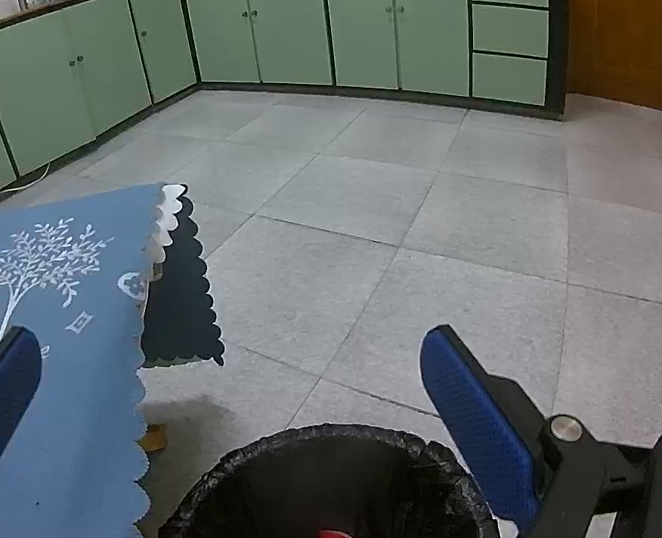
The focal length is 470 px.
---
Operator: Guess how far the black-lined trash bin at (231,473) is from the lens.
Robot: around 482 millimeters
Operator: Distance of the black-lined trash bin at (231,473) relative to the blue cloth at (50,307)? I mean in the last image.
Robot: around 269 millimeters
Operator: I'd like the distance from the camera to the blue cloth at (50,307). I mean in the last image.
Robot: around 396 millimeters
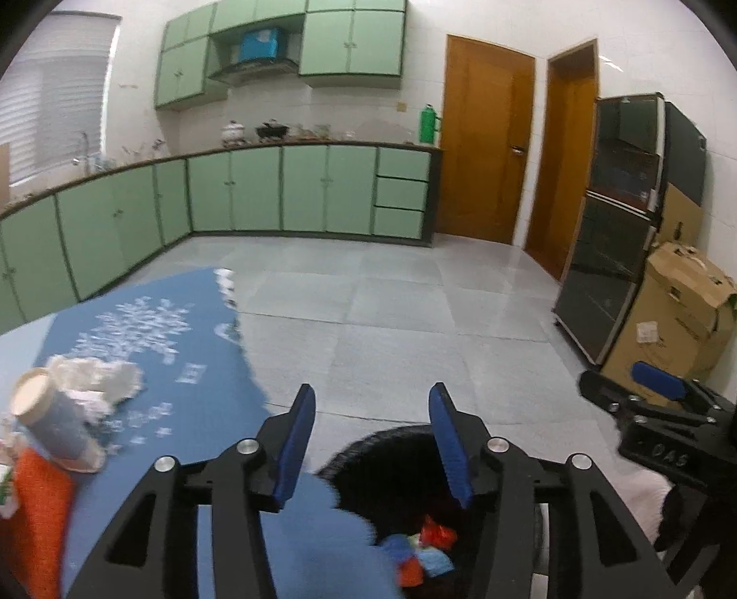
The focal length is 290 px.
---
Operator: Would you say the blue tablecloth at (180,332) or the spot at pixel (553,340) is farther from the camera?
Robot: the spot at pixel (553,340)
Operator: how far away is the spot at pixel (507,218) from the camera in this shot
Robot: around 2513 millimeters
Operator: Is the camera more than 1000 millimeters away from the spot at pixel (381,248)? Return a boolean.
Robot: true
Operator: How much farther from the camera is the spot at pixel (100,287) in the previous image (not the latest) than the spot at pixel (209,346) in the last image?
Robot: 152 millimeters
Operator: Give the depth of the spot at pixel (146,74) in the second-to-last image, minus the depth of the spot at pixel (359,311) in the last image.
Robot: 875 millimeters
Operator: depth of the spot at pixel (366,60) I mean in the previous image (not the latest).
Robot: around 2109 millimeters
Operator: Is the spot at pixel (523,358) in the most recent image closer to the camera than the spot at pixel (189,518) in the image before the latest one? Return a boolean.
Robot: false
